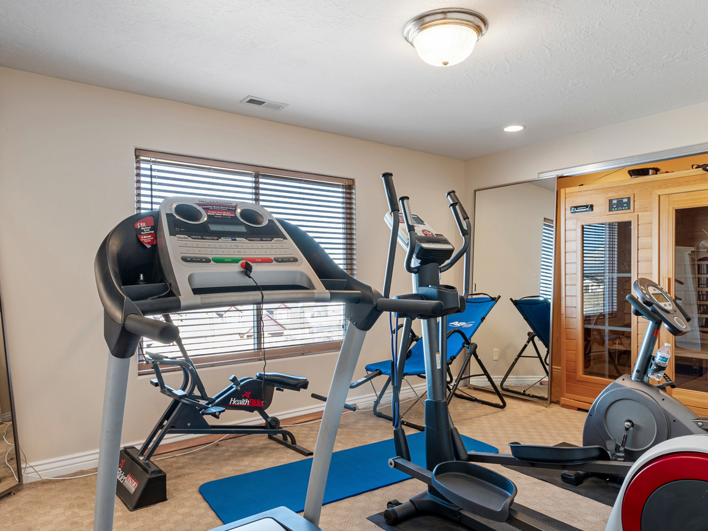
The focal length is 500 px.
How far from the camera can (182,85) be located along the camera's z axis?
11.0 feet

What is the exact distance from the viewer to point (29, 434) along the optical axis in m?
3.04

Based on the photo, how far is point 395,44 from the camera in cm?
278

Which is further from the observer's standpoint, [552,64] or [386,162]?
[386,162]

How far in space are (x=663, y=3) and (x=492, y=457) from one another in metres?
2.32

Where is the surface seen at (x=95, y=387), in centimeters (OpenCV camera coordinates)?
(-169, 80, 326)

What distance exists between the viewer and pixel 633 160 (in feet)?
13.6

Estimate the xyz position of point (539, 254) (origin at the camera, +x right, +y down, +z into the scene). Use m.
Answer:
(1.81, -0.10, 4.83)

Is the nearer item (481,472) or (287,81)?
(481,472)

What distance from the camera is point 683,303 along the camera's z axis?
3889 mm

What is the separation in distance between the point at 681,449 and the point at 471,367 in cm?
393

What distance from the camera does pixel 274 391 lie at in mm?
3752

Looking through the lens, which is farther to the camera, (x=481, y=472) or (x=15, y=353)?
(x=15, y=353)

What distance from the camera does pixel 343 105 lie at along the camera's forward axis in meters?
3.78

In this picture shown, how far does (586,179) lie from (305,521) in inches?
152

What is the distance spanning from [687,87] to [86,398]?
4.55 meters

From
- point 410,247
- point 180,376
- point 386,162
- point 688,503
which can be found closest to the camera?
point 688,503

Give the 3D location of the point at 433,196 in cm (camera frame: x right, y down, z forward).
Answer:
(85, -72, 533)

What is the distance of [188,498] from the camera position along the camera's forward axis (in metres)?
2.72

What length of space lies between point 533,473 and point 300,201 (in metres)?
2.77

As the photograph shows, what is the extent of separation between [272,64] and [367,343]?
264 cm

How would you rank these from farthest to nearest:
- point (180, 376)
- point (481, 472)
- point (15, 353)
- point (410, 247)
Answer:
point (180, 376), point (15, 353), point (410, 247), point (481, 472)

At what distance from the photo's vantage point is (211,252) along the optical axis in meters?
1.47
